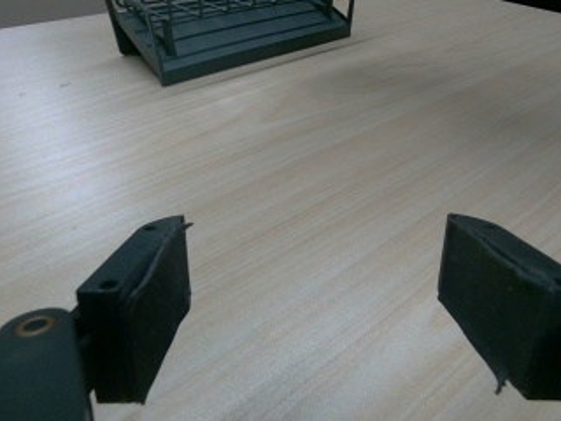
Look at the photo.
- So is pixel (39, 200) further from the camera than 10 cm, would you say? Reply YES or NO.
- YES.
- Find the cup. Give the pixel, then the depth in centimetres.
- I can't tell, because I don't see any cup.
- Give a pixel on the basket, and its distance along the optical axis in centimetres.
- (230, 35), 36.0 cm
